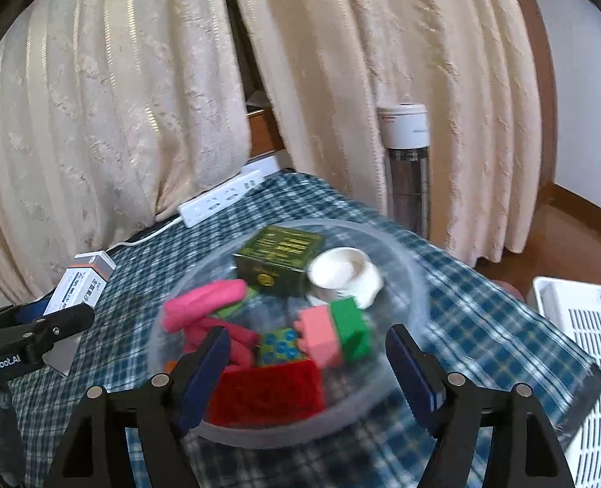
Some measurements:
Question: Which has more distance from the camera: the spot at (243, 339) or the spot at (415, 247)? Answer in a sentence.
Answer: It's the spot at (415, 247).

Question: Which has more distance from the camera: the spot at (430, 405) or the spot at (263, 222)? Answer in a sentence.
Answer: It's the spot at (263, 222).

Question: Which has more distance from the camera: the spot at (238, 269) or the spot at (391, 134)? Answer in a sentence.
Answer: It's the spot at (391, 134).

Question: Where along the depth axis is the spot at (412, 317), counting from the camera? [cm] Tell me briefly.
Answer: Roughly 13.9 cm.

